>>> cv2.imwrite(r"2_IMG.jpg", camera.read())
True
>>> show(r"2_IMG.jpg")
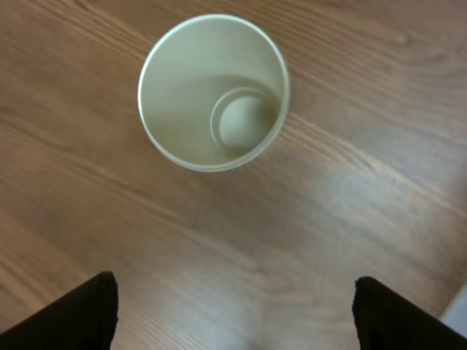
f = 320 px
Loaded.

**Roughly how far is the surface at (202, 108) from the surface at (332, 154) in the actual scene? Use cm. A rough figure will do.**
15 cm

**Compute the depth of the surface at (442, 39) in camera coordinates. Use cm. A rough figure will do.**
31 cm

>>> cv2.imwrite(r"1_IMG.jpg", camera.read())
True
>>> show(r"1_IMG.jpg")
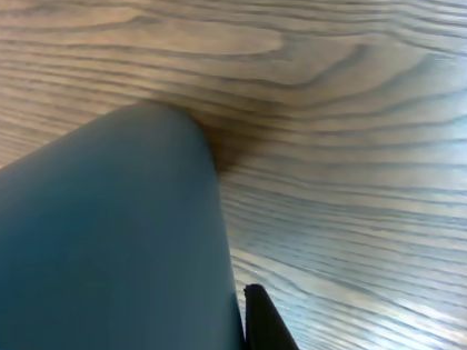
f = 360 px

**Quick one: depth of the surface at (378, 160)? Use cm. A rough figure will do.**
17 cm

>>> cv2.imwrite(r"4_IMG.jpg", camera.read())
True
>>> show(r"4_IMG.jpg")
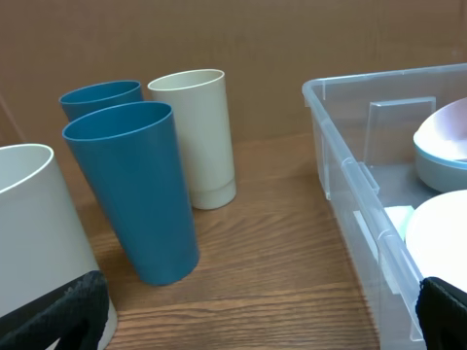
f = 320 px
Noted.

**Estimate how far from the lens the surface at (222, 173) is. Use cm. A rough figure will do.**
41 cm

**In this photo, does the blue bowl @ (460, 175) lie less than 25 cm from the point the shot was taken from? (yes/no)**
No

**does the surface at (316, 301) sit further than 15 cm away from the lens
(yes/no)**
Yes

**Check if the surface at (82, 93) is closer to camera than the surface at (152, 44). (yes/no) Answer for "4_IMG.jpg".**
Yes

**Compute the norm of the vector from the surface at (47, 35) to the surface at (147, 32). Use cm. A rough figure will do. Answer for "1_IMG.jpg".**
8 cm

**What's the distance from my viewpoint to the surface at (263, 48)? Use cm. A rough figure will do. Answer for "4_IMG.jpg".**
54 cm

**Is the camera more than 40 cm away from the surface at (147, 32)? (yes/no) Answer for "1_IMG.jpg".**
No

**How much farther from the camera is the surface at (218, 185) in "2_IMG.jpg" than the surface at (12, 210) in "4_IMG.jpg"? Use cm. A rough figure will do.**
16 cm

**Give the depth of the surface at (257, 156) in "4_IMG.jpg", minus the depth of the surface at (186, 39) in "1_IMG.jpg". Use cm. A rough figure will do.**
35 cm

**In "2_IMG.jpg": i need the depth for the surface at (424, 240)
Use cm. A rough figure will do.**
32 cm

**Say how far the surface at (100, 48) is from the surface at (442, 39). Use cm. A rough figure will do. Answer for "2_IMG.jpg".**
37 cm

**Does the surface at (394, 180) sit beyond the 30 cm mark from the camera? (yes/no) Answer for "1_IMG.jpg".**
No

